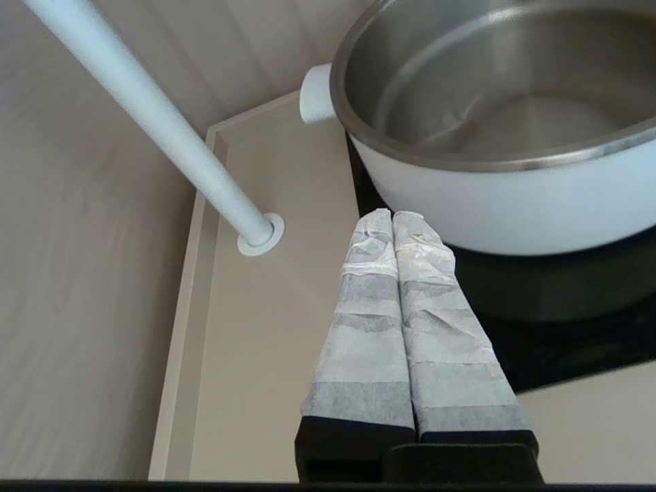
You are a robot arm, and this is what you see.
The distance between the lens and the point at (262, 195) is 52.0 cm.
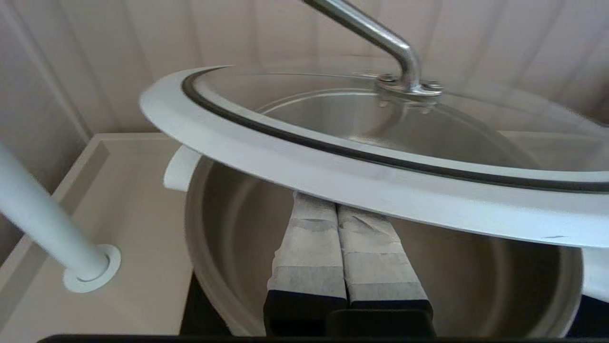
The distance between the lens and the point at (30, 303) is 30.8 cm.
